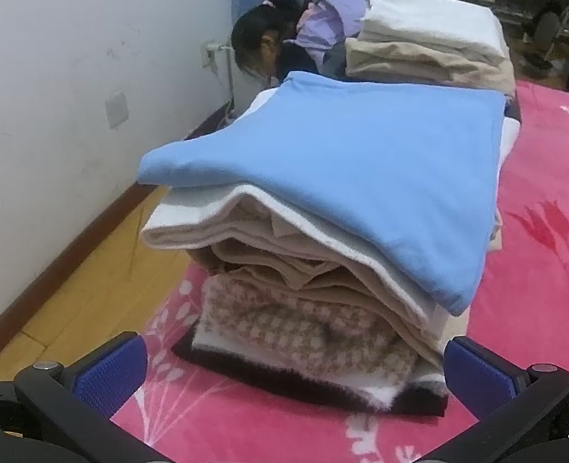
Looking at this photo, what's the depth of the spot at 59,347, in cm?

96.5 centimetres.

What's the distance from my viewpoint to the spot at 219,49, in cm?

152.8 centimetres.

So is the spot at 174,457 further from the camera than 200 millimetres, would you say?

Yes.

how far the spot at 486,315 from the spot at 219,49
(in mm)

1401 millimetres.

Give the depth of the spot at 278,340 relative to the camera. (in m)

0.327 metres.

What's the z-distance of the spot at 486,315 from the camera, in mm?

402 millimetres.

